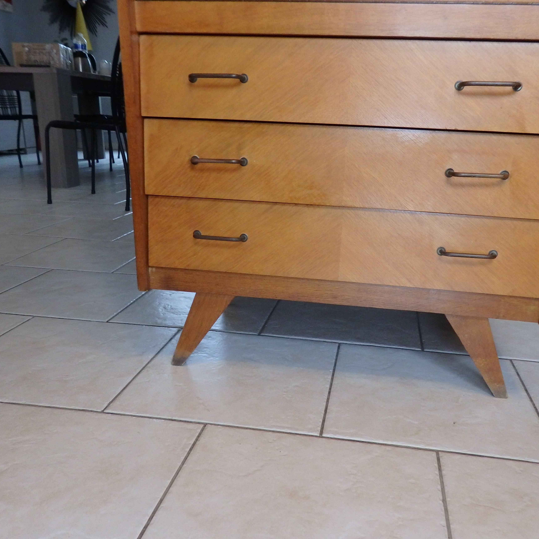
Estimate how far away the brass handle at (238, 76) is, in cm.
95.6
